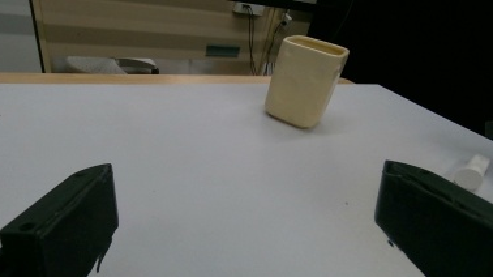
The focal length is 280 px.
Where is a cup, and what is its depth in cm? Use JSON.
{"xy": [305, 79], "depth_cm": 37.3}
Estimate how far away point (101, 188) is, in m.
0.080
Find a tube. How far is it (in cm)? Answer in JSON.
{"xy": [474, 171], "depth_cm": 35.4}
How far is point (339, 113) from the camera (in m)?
0.494
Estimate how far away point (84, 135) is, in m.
0.310
